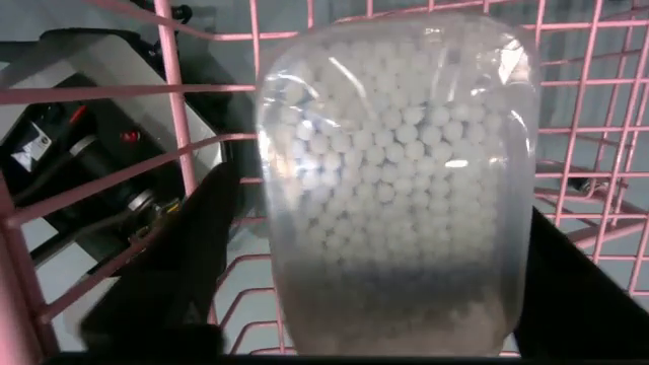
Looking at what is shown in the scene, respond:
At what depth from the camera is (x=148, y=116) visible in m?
0.575

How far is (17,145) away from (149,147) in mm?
296

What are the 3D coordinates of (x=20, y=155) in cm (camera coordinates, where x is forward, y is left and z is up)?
(67.2, 60.8, 5.8)

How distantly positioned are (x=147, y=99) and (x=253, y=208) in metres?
0.345

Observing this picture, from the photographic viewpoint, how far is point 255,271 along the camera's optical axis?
0.857 metres

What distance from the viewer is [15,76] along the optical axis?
582 mm

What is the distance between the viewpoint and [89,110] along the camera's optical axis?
0.599 metres

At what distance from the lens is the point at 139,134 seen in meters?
0.599

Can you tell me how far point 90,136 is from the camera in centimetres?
62.1

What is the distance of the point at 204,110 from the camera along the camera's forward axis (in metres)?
0.645

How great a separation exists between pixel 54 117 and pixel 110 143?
0.389ft

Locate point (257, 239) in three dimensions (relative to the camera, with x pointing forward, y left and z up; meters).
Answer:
(0.828, 0.161, -0.139)

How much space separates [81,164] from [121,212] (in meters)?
0.126

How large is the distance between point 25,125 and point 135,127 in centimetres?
23.8

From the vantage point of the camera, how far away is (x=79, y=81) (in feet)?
1.862

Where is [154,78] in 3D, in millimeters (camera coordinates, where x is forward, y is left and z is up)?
(548, 276, 174)

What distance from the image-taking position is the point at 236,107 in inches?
28.03
